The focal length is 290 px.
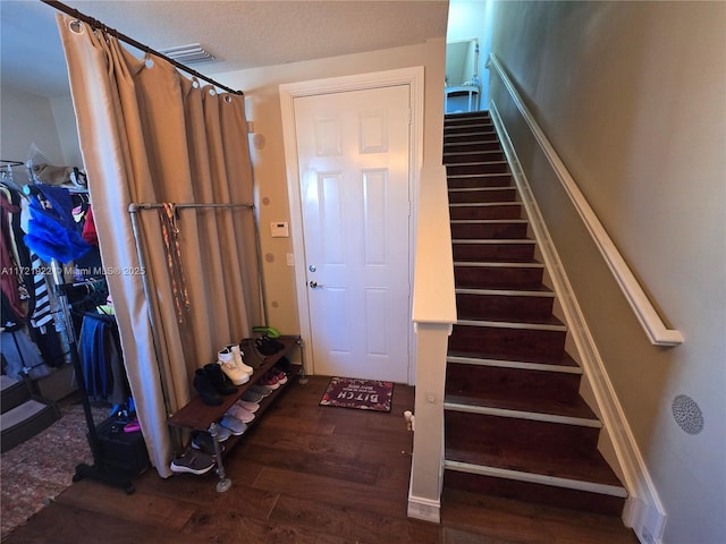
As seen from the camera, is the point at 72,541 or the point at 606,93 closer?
the point at 72,541

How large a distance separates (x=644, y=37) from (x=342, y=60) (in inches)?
64.0

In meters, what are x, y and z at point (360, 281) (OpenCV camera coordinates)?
(-0.02, 0.08, 2.30)

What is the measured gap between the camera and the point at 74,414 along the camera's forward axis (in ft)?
6.83

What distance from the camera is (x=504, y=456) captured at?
1.44 metres

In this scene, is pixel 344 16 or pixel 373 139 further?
pixel 373 139

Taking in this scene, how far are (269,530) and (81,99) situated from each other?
2085 mm

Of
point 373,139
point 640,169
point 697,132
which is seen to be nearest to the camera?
point 697,132

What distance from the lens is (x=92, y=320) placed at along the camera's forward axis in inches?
65.7

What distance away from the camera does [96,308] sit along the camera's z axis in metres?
1.91

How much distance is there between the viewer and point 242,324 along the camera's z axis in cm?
218

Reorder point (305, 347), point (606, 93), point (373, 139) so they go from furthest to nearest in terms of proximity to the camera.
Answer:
point (305, 347)
point (373, 139)
point (606, 93)

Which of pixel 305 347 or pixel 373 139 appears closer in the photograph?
pixel 373 139

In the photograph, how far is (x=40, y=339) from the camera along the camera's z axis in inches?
82.0

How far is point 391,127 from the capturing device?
203 cm

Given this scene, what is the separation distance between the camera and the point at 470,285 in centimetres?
208

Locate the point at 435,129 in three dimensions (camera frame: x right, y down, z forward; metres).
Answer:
(0.49, -0.96, 1.98)

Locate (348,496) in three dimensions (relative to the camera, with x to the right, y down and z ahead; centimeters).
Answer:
(-7, 113, 146)

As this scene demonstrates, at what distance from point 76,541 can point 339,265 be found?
1.93m

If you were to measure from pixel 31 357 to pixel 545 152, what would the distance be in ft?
12.8

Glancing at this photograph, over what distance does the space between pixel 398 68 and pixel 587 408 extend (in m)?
2.28

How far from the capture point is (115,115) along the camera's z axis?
1307 mm

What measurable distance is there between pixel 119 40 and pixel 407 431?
267 cm
